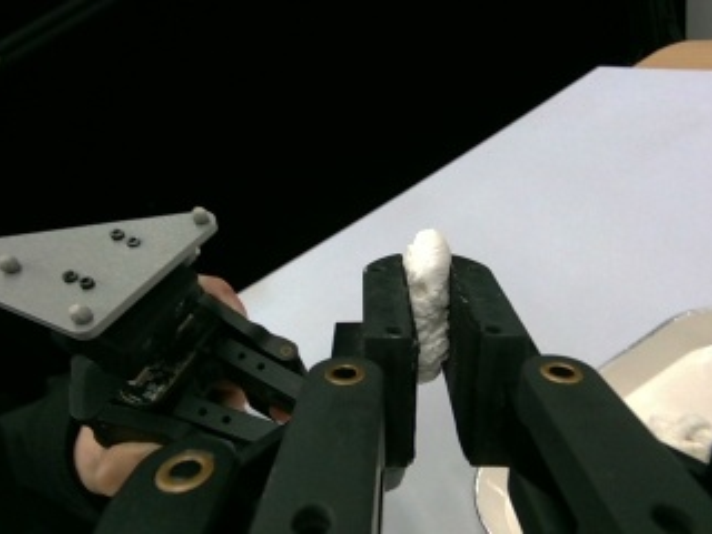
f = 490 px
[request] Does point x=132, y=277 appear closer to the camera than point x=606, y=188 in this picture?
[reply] yes
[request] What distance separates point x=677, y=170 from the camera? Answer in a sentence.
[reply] Point x=677, y=170 has a depth from the camera of 32.6 centimeters.
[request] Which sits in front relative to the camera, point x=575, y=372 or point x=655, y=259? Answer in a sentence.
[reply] From the camera's viewpoint, the closer of point x=575, y=372 and point x=655, y=259 is point x=575, y=372.
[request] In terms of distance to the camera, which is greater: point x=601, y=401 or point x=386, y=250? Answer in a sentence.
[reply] Of point x=601, y=401 and point x=386, y=250, the camera is farther from point x=386, y=250.
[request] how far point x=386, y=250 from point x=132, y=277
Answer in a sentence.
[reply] The 3D distance between point x=386, y=250 and point x=132, y=277 comes to 29.1 centimeters.
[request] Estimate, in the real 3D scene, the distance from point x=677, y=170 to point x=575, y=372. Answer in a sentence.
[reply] Point x=677, y=170 and point x=575, y=372 are 33.2 centimeters apart.
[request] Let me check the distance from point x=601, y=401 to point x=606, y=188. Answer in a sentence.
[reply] The distance from point x=601, y=401 to point x=606, y=188 is 33.6 centimeters.
